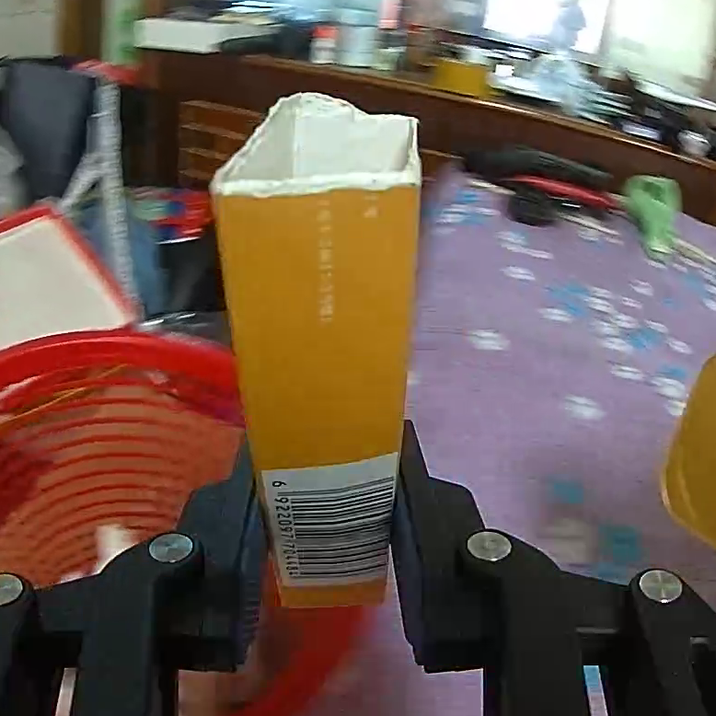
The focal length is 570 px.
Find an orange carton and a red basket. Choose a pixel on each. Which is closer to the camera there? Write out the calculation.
Orange carton: pixel (320, 195), depth ≈ 6.1 cm
Red basket: pixel (64, 436), depth ≈ 26.7 cm
Comparison: 6.1 < 26.7
Closer to the camera: orange carton
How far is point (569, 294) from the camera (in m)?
0.48
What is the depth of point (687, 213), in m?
0.91
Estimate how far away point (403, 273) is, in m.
0.07
